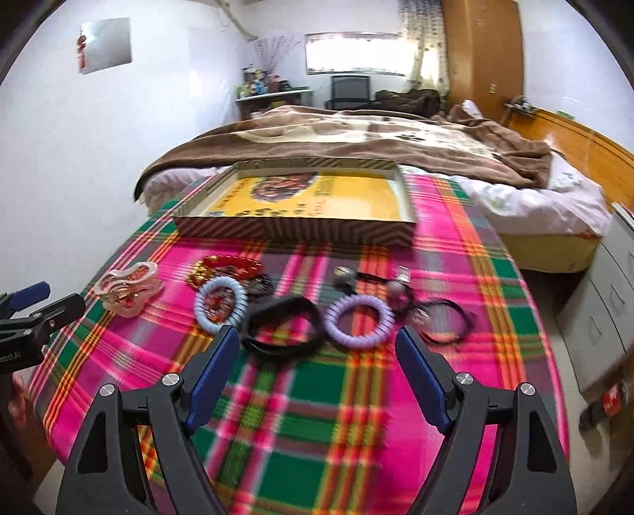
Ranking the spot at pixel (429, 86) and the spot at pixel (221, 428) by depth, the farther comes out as the spot at pixel (429, 86).
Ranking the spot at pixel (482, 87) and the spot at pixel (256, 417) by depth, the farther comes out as the spot at pixel (482, 87).
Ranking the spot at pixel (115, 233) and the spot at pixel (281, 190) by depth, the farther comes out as the spot at pixel (115, 233).
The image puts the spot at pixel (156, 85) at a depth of 105.0cm.
